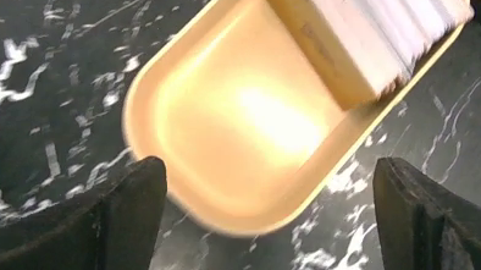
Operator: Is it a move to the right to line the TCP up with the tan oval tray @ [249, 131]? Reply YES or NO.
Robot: NO
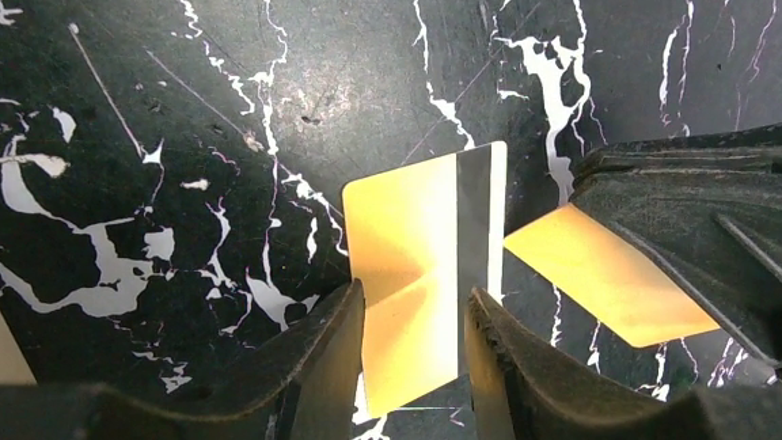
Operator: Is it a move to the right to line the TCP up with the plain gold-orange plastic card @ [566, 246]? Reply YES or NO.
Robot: YES
